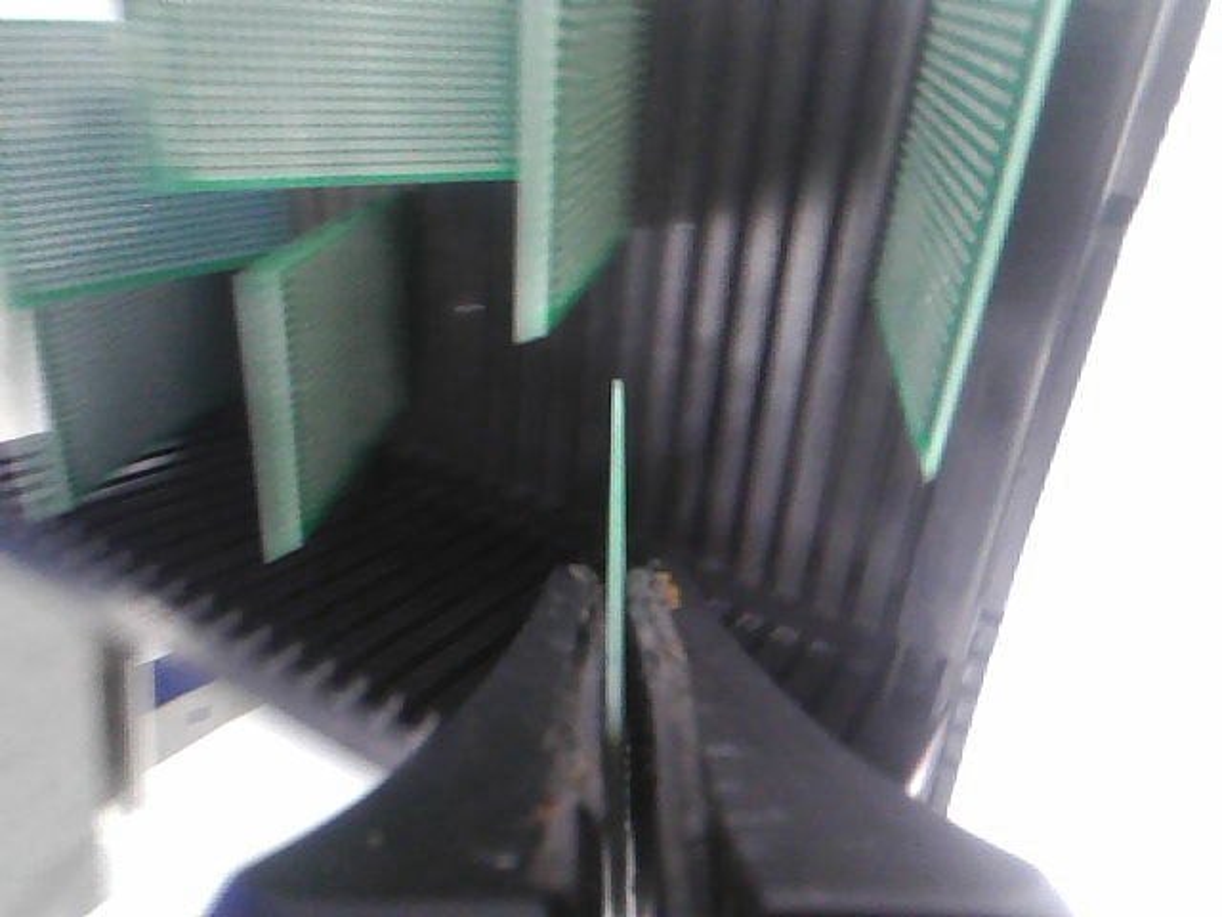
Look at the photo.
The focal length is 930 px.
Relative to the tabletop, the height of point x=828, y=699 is 1.3 in.
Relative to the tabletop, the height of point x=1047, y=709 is 0.0 in.
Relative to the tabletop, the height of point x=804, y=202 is 1.1 in.
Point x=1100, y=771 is 0.0 in above the tabletop.
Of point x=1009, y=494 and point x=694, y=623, point x=1009, y=494 is lower.
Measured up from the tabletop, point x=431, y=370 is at 0.9 in.
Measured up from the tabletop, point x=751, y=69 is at 1.2 in.
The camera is 8.5 in above the tabletop.
